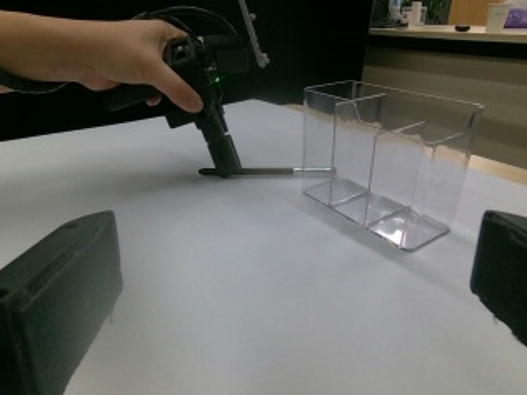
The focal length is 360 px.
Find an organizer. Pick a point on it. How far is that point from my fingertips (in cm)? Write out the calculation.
Where the fingertips would meet: at (289, 220), depth ≈ 11.2 cm
Organizer: at (387, 135), depth ≈ 24.9 cm
Forward = object depth − fingertip depth = 24.9 − 11.2 = 13.7 cm
Right of the fingertips ≈ 7.8 cm
Down from the fingertips ≈ -5.0 cm
Straight-line distance = √(forward² + right² + down²) = √(13.7² + 7.8² + (-5.0)²) = 16.5 cm
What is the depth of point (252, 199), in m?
0.348
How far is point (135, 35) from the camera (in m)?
0.313
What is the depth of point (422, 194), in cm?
24.4
